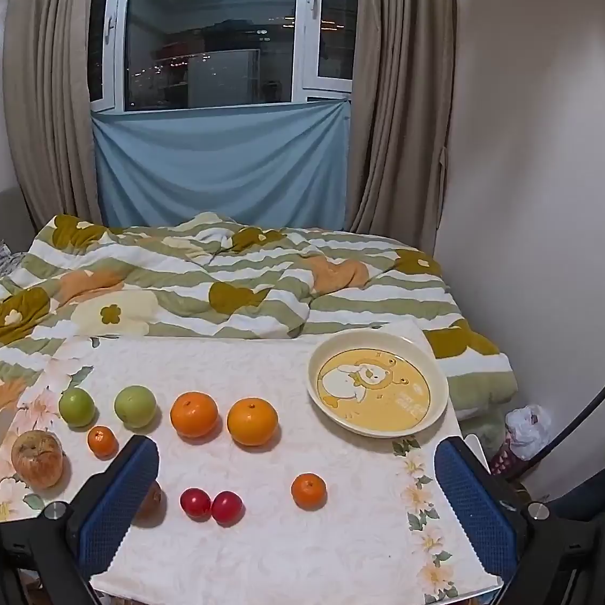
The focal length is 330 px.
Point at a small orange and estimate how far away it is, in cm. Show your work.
Position in the image: (309, 490)
Opposite edges: (291, 495), (327, 488)
Apparent size = √((327 - 291)² + (495 - 488)²) = 37 px
Actual size ≈ 3.7 cm
Distance = focal length · actual size / apparent size = 330 · 3.7 / 37 = 33.0 cm
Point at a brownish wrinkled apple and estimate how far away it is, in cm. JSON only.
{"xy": [37, 458], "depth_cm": 27.2}
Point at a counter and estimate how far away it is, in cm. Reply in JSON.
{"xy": [348, 560], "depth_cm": 27.4}
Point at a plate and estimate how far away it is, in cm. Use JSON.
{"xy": [439, 388], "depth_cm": 42.2}
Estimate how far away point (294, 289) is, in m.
0.91
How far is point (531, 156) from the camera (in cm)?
65.8
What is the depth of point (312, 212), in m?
1.60
